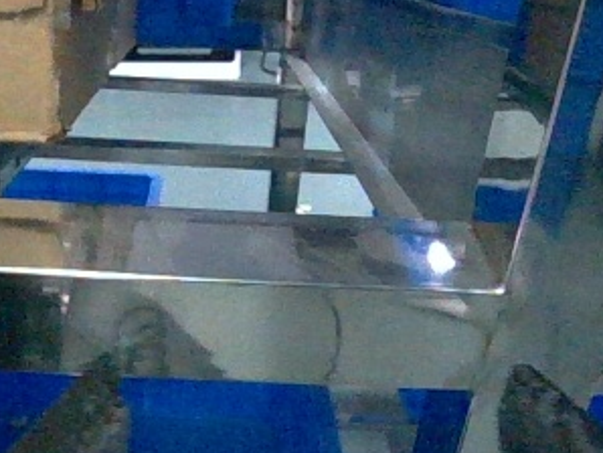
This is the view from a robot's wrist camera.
Question: Is point (557,411) in front of point (425,363), as seen from the camera? True or false?
Answer: true

Question: Which one's further back, point (63,47) or point (551,195)? Reply in plain English.
Answer: That would be point (63,47).

Question: What depth would a depth sensor at the camera report for point (502,263), in centimetres? Reply in plain English.
Answer: It's roughly 23.4 centimetres from the lens.

Question: Is the camera more than 16 centimetres away from point (559,409)? True or false?
Answer: false

